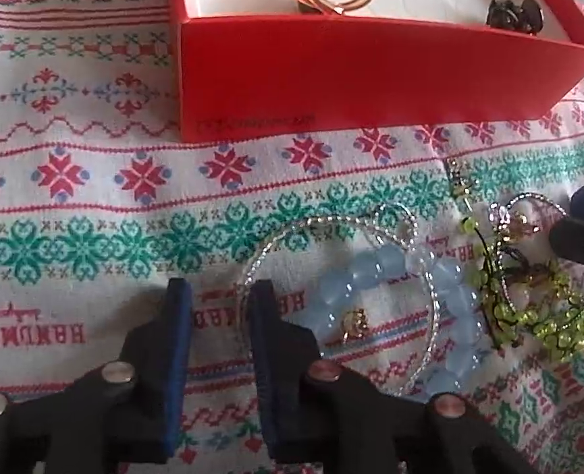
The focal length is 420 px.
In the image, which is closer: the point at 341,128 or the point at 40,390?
the point at 40,390

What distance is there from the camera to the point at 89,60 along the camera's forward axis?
0.13 m

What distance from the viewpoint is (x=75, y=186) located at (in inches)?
4.36

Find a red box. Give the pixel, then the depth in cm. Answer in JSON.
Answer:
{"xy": [370, 89], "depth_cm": 12.9}

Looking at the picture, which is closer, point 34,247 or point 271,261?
point 34,247

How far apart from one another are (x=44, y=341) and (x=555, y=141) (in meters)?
0.23

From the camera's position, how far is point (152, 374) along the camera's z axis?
79 millimetres

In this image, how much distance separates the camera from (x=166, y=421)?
0.227 feet

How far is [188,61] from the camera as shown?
0.10 m

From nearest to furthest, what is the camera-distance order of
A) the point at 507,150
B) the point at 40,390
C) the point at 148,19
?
the point at 40,390
the point at 148,19
the point at 507,150

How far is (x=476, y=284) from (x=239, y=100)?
10.7 cm

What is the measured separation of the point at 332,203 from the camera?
0.460 ft

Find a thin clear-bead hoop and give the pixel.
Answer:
(303, 237)

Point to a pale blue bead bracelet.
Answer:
(451, 297)

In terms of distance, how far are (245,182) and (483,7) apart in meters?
0.13

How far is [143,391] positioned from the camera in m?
0.07

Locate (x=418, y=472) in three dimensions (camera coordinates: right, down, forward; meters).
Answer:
(0.027, 0.047, 0.072)

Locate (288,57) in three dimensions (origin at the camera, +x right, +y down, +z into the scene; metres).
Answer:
(0.000, -0.047, 0.104)

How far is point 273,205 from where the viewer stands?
0.14 metres

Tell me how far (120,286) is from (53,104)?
6.5 centimetres
